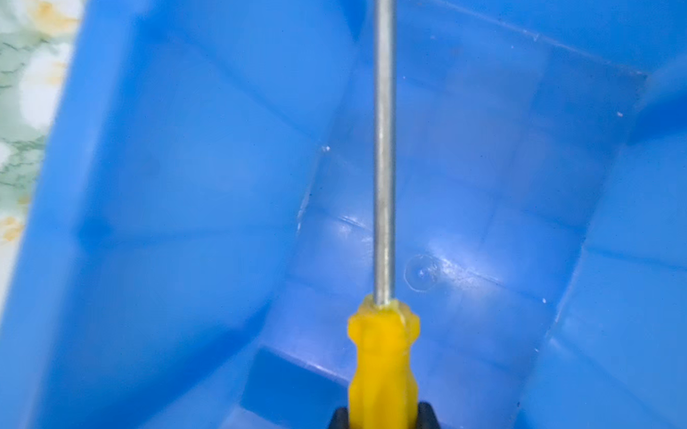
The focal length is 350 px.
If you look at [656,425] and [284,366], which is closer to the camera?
[656,425]

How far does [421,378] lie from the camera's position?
0.161 m

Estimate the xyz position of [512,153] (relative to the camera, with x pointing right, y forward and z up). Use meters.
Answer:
(0.078, 0.153, 0.026)

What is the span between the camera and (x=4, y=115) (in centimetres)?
20.1

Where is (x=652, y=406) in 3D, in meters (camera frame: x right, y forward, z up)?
(0.088, 0.089, -0.051)

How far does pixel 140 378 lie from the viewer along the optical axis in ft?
0.303

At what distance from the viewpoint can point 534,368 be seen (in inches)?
5.99

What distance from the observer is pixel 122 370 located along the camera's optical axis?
0.084 m

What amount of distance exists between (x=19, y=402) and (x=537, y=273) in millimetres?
171

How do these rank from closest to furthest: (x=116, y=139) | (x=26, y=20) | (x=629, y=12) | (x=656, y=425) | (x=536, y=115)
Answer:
(x=116, y=139) → (x=656, y=425) → (x=629, y=12) → (x=536, y=115) → (x=26, y=20)

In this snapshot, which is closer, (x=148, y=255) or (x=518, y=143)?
(x=148, y=255)

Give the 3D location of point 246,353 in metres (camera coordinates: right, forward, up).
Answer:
(-0.044, 0.163, -0.061)

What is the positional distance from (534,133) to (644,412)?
10.7 cm

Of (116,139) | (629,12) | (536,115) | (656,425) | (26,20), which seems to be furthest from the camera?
(26,20)

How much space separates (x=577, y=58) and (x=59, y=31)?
0.837 feet

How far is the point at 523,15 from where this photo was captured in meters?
0.144

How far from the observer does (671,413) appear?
8.3 centimetres

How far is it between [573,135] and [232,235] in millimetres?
148

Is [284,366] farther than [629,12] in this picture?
Yes

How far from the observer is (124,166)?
0.223ft

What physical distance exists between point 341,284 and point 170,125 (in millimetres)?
110

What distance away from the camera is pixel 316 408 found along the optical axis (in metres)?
0.168

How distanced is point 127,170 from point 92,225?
0.036ft
